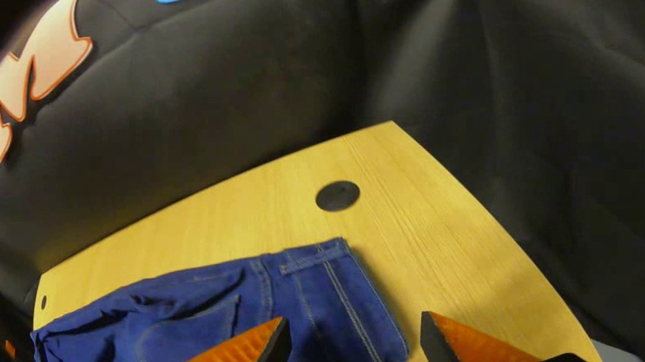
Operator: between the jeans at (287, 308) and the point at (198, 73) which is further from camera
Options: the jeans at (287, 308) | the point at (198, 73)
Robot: the point at (198, 73)
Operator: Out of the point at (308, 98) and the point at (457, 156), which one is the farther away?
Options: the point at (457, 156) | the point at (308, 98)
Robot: the point at (457, 156)
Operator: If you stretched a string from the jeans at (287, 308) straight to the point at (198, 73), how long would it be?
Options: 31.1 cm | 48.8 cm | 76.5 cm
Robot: 31.1 cm
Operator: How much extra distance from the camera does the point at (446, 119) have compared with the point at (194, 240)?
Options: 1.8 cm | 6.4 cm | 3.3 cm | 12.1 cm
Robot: 12.1 cm
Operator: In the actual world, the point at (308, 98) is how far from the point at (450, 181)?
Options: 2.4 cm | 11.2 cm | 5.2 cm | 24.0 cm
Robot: 24.0 cm
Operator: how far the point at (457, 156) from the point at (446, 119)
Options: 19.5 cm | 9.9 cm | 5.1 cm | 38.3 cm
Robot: 9.9 cm
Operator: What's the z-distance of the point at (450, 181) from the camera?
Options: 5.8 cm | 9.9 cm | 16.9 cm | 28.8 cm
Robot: 28.8 cm
